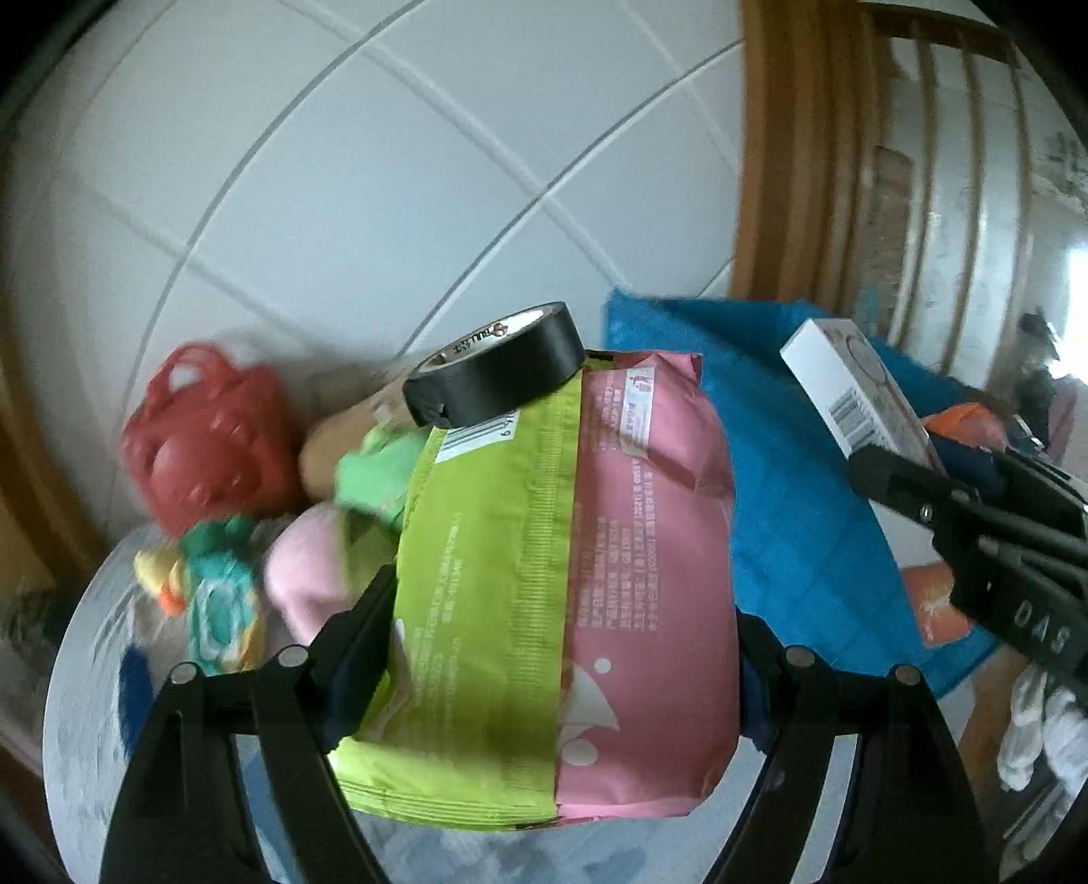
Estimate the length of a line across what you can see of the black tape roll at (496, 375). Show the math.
Physical size ≈ 5.8 cm
Edge pixels: (409, 411), (576, 331)
Apparent size = √((576 − 409)² + (411 − 331)²) = 185 px
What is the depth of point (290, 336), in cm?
55.8
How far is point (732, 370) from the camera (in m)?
0.334
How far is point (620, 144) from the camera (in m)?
0.590
